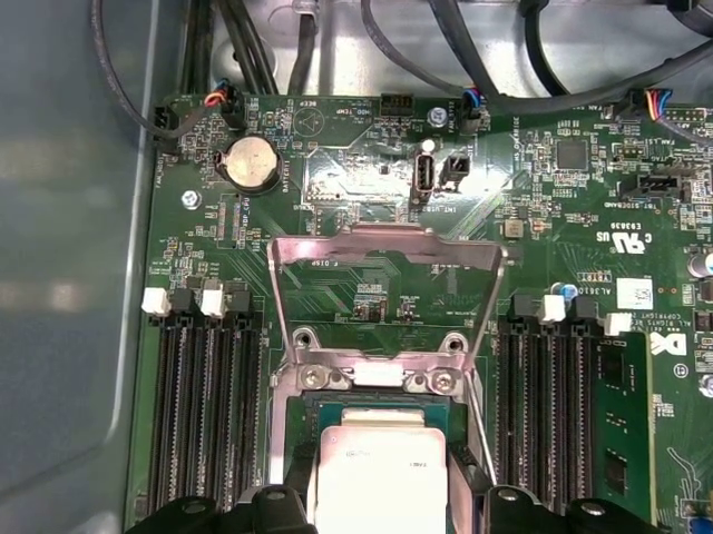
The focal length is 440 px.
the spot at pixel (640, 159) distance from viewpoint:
0.168 m.
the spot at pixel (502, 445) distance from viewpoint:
0.156 m.
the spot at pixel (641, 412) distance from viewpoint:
0.129 m.
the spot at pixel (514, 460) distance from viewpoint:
0.155 m.
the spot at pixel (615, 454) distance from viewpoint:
0.140 m.
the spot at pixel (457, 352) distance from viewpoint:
0.160 m.
